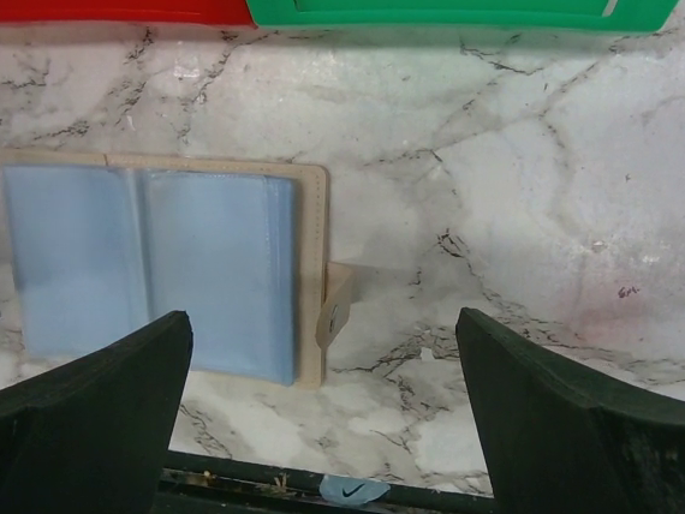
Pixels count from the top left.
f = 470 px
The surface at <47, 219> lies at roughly nine inches from the camera.
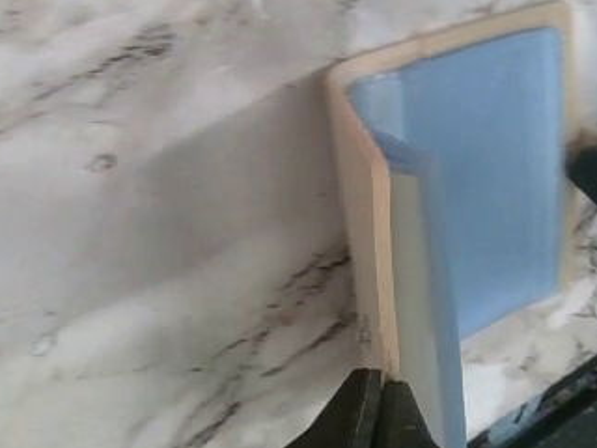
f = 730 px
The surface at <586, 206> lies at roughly eleven inches from the camera.
